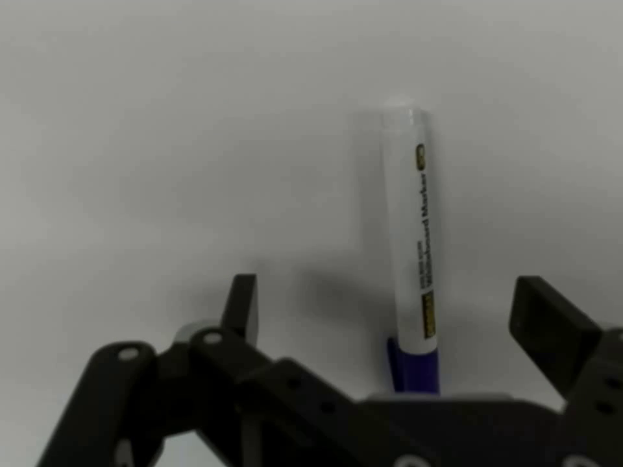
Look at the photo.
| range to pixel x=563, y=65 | 171 millimeters |
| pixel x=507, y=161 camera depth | 182 millimeters |
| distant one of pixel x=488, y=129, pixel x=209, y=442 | Pixel x=488, y=129 |
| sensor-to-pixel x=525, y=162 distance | 182 millimeters |
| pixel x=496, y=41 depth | 168 millimeters |
